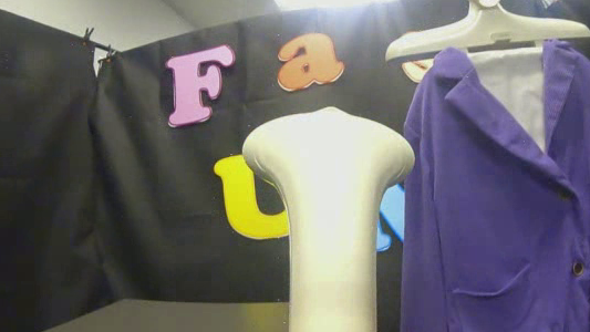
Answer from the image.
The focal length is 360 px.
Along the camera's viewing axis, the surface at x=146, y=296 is 1.075 m out.
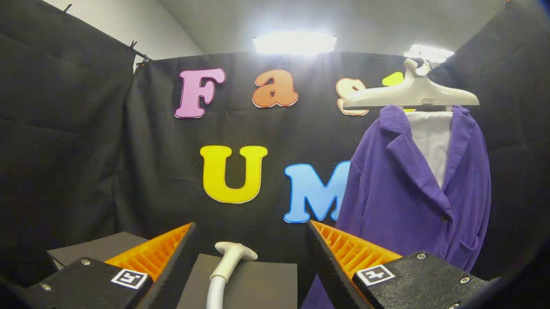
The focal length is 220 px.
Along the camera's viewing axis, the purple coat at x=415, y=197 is 0.368 m out.
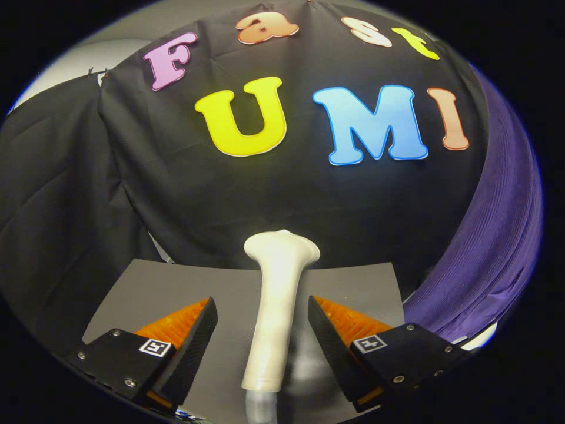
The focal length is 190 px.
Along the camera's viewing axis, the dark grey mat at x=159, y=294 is 0.274 m out.
